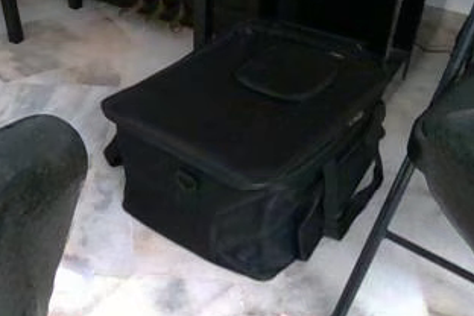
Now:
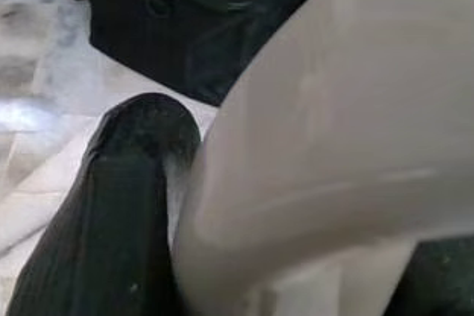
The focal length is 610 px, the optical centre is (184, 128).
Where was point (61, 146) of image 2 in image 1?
[91, 307]
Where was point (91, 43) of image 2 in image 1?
[124, 208]
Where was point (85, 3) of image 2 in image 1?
[120, 170]
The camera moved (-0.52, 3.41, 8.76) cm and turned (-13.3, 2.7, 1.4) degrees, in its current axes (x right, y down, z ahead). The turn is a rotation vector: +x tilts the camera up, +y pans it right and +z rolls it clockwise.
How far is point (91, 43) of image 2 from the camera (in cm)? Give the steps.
In image 1: (124, 208)
Lens distortion: small
Corrected for the turn = (124, 208) rotated by (13.3, -2.7, -1.4) degrees = (95, 68)
Parallax in y = 68 − 43 = 25 px
Pixels from centre = 68 − 128 = -60 px
Depth = (focal length × move down − pixels from centre × move ahead) / parallax = (610 × 3.41 − (-60) × 8.76) / 25 = (2080.1 − (-525.6)) / 25 = 2605.7 / 25 = 104.2 cm
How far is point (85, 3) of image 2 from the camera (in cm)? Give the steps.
In image 1: (120, 170)
Lens distortion: small
Corrected for the turn = (120, 170) rotated by (13.3, -2.7, -1.4) degrees = (89, 29)
Parallax in y = 29 − 3 = 26 px
Pixels from centre = 29 − 128 = -99 px
Depth = (focal length × move down − pixels from centre × move ahead) / parallax = (610 × 3.41 − (-99) × 8.76) / 26 = (2080.1 − (-867.24)) / 26 = 2947.34 / 26 = 113.4 cm
